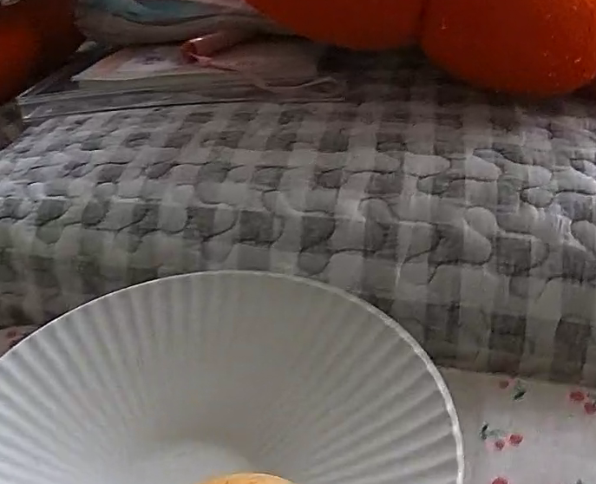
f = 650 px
### Who is nearer to the camera, the point at (212, 166) or the point at (592, 374)?
the point at (592, 374)

### How far do you reckon the point at (594, 190) is from the point at (212, 166) (cm)?
about 19.6 cm

### What's the distance to the point at (594, 190) from the camera position (cm)?
about 29.0 cm

### Say the depth of the point at (285, 468). Use cm.
about 23.9 cm

### What distance separates the point at (592, 369) from the camera (cm)?
about 26.9 cm

### Is the point at (21, 394) more than 54 cm from where the picture was taken? Yes or no?
no

### The point at (271, 433) — depth (cm)?
about 25.3 cm

### What is the Euclidean distance between the point at (285, 468) and the point at (21, 394) (cm)?
about 12.4 cm

